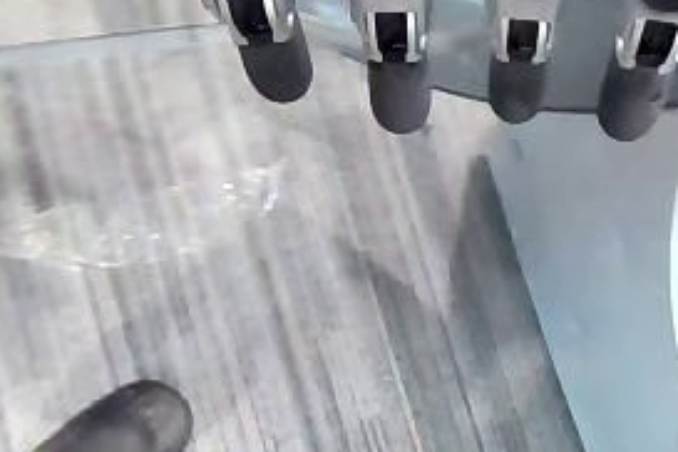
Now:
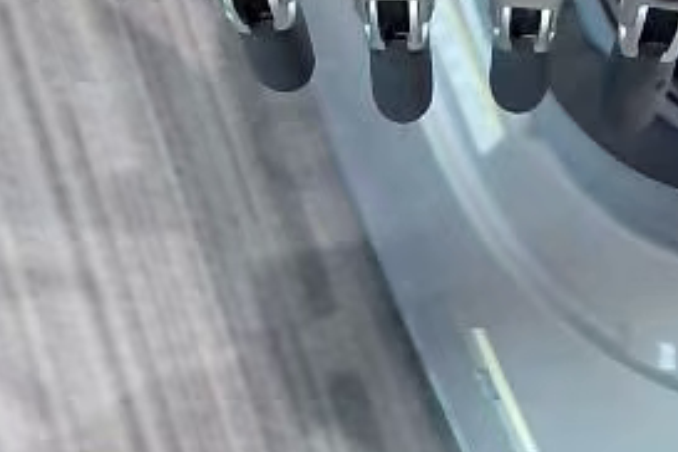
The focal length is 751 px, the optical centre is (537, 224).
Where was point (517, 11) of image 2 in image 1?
on the gripper
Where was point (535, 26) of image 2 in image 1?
on the gripper
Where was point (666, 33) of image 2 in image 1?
on the gripper
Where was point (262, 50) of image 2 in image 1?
on the gripper
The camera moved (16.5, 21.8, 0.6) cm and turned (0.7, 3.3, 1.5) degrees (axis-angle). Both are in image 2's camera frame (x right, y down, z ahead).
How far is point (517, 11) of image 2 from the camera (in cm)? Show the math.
In image 1: it moves with the camera, so can't triangulate
Estimated depth ~ 14.9 cm
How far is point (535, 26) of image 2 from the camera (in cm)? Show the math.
In image 1: it moves with the camera, so can't triangulate
Estimated depth ~ 15.5 cm
